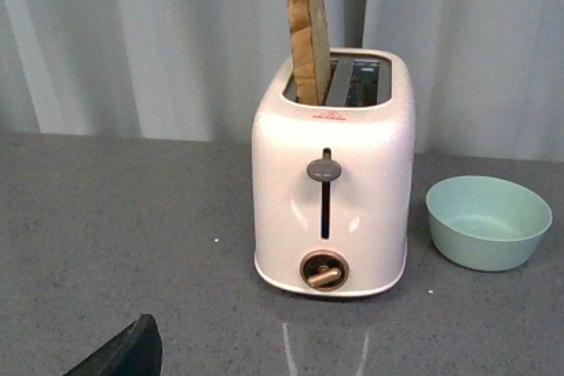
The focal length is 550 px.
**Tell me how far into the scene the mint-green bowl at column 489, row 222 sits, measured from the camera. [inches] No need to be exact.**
Around 23 inches.

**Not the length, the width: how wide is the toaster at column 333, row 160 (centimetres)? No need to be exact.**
Around 12 centimetres.

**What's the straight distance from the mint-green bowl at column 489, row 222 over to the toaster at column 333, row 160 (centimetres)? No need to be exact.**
Around 26 centimetres.

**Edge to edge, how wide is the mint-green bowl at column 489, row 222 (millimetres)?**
Around 115 millimetres.

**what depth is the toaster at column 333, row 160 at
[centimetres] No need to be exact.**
Around 39 centimetres.

